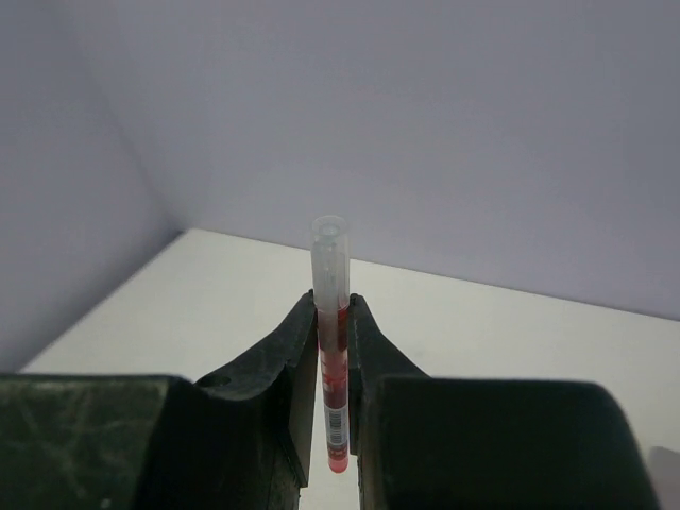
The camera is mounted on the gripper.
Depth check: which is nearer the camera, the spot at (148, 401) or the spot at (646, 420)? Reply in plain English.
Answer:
The spot at (148, 401), I think.
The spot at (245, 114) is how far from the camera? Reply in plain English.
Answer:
0.621 m from the camera.
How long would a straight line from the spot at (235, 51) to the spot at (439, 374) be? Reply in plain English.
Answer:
Somewhere around 0.493 m.
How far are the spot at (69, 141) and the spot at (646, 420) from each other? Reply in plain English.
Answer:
Approximately 0.885 m.
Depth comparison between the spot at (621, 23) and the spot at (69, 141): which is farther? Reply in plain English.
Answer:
The spot at (69, 141), it's more distant.
